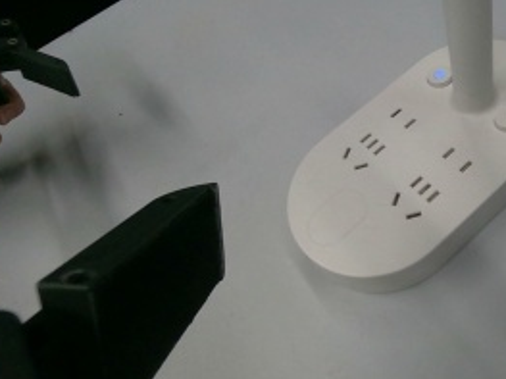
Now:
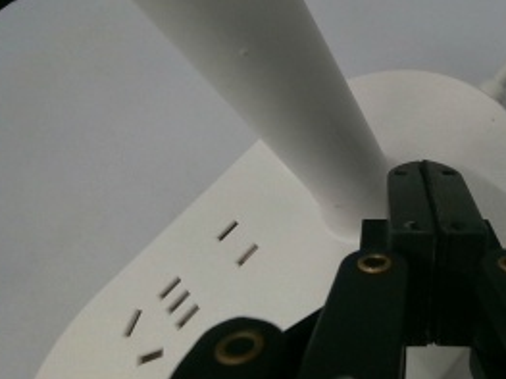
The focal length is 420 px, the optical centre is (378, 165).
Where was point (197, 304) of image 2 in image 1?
[384, 145]
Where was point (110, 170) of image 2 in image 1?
[281, 89]
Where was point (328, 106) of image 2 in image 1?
[488, 40]
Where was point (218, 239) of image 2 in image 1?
[391, 116]
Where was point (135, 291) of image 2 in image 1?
[344, 139]
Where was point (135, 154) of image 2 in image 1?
[298, 81]
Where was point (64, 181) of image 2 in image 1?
[246, 95]
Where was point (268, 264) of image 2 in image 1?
[423, 127]
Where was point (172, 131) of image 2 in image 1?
[323, 69]
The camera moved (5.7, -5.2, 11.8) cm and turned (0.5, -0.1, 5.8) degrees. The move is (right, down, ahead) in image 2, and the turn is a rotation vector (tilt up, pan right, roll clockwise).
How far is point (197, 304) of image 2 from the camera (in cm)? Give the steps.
In image 1: (384, 145)
Lens distortion: small
With the camera's turn undone = (384, 145) rotated by (-0.5, 0.1, -5.8) degrees = (383, 148)
Parallax in x = 383 − 197 = 186 px
Pixels from centre = 383 − 378 = 5 px
Depth = (focal length × move right − pixels from centre × move ahead) ÷ parallax = (420 × 5.7 − 5 × 11.8) ÷ 186 = (2394 − 59) ÷ 186 = 2335 ÷ 186 = 12.6 cm
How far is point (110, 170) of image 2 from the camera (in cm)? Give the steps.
In image 1: (281, 89)
Lens distortion: small
With the camera's turn undone = (281, 89) rotated by (-0.5, 0.1, -5.8) degrees = (275, 103)
Parallax in x = 275 − 110 = 165 px
Pixels from centre = 275 − 378 = -103 px
Depth = (focal length × move right − pixels from centre × move ahead) ÷ parallax = (420 × 5.7 − (-103) × 11.8) ÷ 165 = (2394 − (-1215.4)) ÷ 165 = 3609.4 ÷ 165 = 21.9 cm
